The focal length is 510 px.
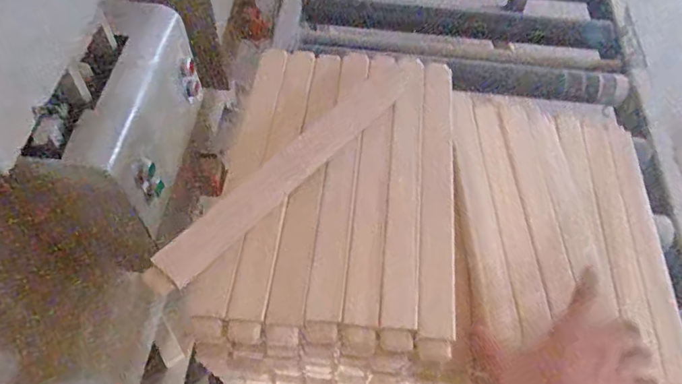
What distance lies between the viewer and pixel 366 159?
0.493 metres

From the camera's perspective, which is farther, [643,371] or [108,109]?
[108,109]

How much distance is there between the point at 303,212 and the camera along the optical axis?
457 millimetres

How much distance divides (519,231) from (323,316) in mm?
222

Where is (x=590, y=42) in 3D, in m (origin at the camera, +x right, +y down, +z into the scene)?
(0.499, -0.298, 1.020)

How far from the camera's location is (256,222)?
443 millimetres

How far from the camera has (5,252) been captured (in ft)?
1.978

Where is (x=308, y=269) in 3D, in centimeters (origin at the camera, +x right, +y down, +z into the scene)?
(-2.7, 6.6, 43.3)

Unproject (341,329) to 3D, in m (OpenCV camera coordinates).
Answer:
(0.000, 0.110, 0.406)

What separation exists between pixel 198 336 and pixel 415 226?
0.208 metres

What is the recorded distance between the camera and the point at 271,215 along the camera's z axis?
1.471 feet

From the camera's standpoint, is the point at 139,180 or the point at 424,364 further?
the point at 139,180

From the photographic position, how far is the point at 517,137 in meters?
0.587

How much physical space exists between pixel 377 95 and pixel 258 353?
27.9 centimetres

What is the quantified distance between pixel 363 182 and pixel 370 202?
2.1 centimetres

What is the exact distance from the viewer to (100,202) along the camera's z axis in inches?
26.01

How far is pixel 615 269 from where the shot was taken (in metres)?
0.517

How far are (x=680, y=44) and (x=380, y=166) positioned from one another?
196.7 cm

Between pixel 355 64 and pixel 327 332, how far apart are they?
0.305 metres

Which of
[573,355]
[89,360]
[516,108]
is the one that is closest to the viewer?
[573,355]

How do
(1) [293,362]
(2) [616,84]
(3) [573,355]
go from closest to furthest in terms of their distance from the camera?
(3) [573,355]
(1) [293,362]
(2) [616,84]

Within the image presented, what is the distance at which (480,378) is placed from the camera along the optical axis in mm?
465

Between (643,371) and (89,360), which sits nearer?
(643,371)
